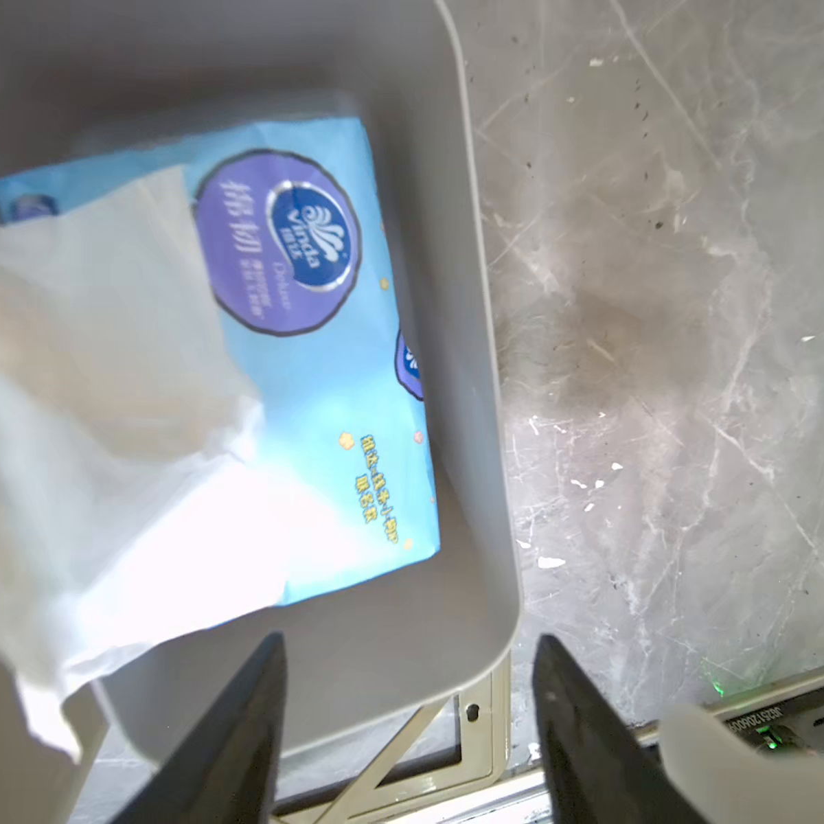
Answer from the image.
What's the sideways correction so the jaws line up with the blue pack at (x=310, y=399)?
Left 0.027 m.

How far must you still advance to be level with the blue pack at (x=310, y=399)?
About 0.058 m.

Q: Based on the wrist camera image, which vertical direction must the end effector shift to point directly at the blue pack at (x=310, y=399)?
Up.

